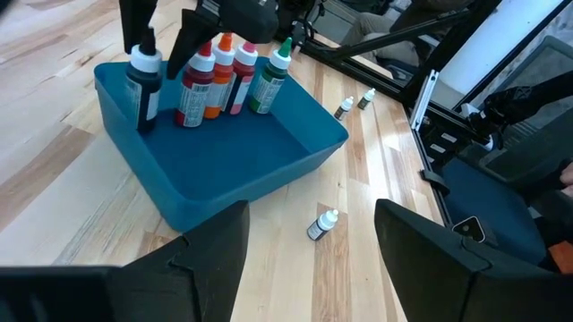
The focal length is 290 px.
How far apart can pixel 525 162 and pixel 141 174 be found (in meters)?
1.902

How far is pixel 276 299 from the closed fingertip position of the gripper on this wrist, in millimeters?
198

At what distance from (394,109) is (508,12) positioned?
3085mm

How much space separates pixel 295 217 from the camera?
351mm

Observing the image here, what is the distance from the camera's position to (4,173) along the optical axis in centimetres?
24.6

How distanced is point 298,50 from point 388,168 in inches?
14.21

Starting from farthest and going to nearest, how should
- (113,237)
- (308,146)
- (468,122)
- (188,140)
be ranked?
(468,122), (308,146), (188,140), (113,237)

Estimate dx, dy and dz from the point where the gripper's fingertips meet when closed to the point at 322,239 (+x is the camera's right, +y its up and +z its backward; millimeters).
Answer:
(31, -71, -237)

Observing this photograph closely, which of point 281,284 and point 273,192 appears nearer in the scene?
point 281,284

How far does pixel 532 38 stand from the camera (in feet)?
8.321

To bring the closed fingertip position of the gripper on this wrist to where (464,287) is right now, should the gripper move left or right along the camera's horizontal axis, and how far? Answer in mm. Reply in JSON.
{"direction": "right", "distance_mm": 26}

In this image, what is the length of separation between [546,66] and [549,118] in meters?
0.319

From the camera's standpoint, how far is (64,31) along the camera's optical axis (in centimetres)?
39.6

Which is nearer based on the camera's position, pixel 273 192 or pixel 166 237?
pixel 166 237

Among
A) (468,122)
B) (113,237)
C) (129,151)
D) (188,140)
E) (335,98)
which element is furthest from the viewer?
(468,122)

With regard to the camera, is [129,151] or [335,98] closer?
[129,151]

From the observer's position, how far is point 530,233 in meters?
1.298

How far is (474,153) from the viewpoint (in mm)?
1611

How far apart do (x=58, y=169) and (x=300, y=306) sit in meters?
0.262

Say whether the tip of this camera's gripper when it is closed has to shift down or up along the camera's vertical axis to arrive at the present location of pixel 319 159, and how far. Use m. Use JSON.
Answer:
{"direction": "up", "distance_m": 0.024}

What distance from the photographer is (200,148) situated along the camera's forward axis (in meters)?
0.360

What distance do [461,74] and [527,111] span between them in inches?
112.95

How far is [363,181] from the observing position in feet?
1.513

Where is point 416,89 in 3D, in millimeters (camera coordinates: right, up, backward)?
(331, 191, -746)

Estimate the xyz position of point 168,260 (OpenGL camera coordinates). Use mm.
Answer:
(-26, -21, -63)

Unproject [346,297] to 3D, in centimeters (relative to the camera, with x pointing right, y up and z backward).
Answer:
(6.1, -14.2, -30.7)

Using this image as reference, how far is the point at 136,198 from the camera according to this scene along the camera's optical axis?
0.921 feet
